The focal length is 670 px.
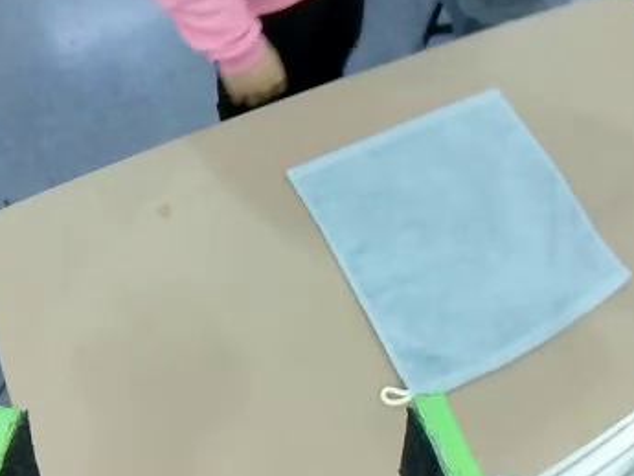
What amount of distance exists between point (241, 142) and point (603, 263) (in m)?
0.51

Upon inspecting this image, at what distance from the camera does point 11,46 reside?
7.083 ft

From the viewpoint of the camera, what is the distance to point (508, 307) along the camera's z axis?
2.609 ft

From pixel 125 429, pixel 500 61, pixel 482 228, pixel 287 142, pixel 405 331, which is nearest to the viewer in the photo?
pixel 125 429

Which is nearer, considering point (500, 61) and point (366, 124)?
point (366, 124)

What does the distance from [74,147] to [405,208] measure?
4.618ft

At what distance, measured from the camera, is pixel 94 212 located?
83.7 cm

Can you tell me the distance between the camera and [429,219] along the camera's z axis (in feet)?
2.79

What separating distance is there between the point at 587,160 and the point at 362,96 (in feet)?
1.10

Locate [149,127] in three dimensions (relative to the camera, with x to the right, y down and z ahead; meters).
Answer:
(-0.509, -0.341, 1.992)

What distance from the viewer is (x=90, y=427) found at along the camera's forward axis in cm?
70.3

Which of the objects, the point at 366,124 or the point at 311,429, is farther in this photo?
the point at 366,124

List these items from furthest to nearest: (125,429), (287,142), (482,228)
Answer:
(287,142)
(482,228)
(125,429)

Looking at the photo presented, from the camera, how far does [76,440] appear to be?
0.69 metres

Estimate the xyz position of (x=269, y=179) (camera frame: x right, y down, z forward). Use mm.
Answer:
(-62, -77, 872)

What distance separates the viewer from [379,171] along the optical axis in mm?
882

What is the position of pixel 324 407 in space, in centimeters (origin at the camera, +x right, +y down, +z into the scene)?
(1.1, 18.8, 73.0)

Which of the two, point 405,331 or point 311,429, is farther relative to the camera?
point 405,331

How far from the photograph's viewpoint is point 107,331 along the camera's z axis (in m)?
0.76

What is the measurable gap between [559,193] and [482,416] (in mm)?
330

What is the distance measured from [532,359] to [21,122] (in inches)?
70.89

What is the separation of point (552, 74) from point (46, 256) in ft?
2.58

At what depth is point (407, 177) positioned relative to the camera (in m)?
0.88
